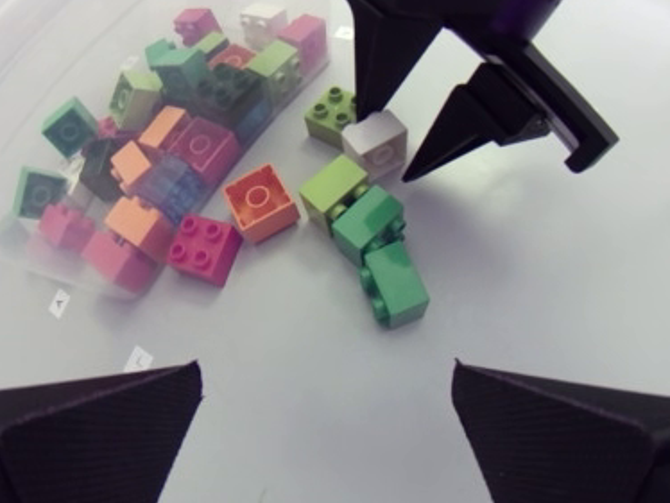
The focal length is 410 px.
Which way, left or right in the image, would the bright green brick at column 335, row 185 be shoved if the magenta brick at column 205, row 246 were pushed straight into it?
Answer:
right
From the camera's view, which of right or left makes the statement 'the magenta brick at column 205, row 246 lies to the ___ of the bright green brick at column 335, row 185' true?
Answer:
left
